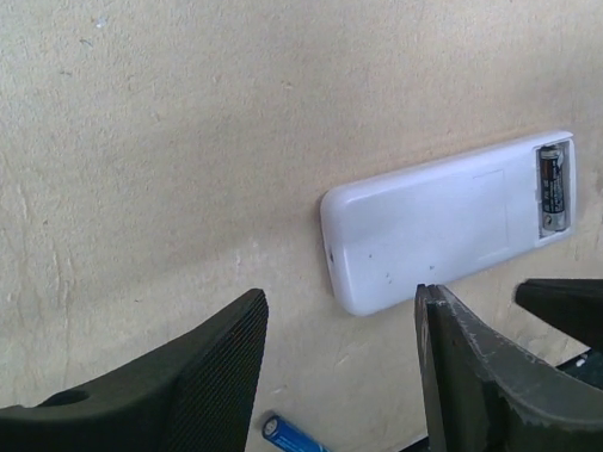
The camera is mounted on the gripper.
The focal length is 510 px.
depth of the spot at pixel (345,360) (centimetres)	23.1
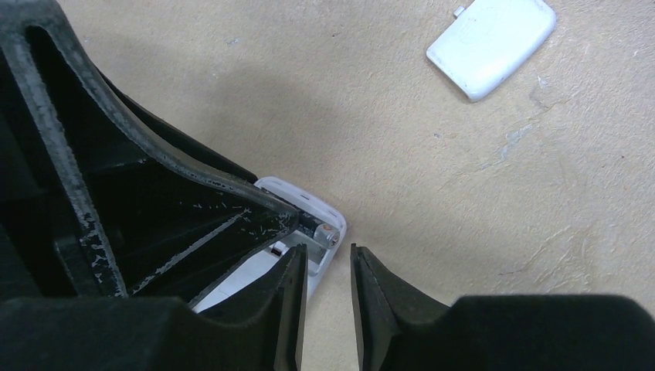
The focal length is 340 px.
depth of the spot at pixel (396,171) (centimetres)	17.4
